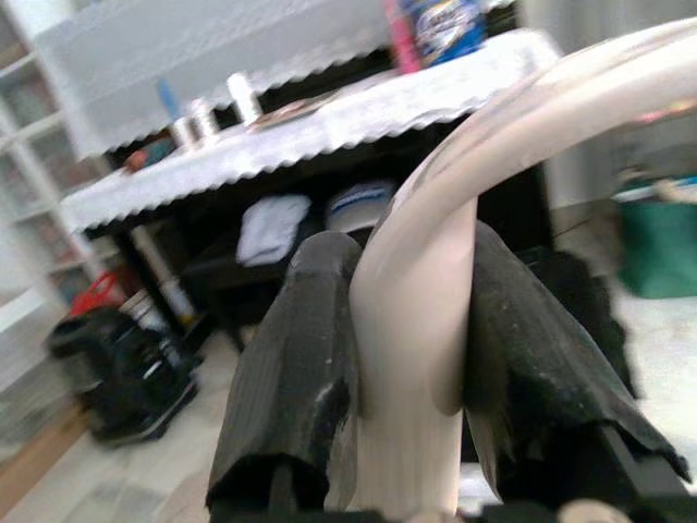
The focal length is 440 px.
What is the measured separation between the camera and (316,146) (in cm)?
105.1

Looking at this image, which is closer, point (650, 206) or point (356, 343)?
point (356, 343)

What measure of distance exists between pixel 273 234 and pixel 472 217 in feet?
3.482

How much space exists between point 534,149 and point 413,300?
0.028 metres

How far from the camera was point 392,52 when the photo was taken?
118.5 cm

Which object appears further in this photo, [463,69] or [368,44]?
[368,44]

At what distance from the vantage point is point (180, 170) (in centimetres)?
115.8

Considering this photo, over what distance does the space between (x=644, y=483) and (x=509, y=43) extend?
1.022 meters

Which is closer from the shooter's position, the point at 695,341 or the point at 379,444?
the point at 379,444

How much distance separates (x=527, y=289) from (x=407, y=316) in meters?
0.018

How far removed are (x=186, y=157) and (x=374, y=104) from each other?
0.523 metres

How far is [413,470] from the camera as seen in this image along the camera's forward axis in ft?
0.274

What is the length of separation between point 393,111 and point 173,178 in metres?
0.617

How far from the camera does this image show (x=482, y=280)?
6.9 centimetres

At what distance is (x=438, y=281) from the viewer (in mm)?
63

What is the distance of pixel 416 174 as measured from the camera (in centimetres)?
6.4

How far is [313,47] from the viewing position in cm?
121.0

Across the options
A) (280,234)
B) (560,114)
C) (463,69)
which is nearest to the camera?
(560,114)

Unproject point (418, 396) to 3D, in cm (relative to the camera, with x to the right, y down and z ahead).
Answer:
(1.1, 2.5, 7.4)

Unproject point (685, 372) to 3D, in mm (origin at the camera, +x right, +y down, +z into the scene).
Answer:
(708, 256, 921)

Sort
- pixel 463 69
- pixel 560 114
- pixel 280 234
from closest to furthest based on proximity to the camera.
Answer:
1. pixel 560 114
2. pixel 463 69
3. pixel 280 234

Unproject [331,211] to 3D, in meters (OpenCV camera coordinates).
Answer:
(-0.052, -0.104, 1.120)

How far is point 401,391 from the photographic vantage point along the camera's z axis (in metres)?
0.074
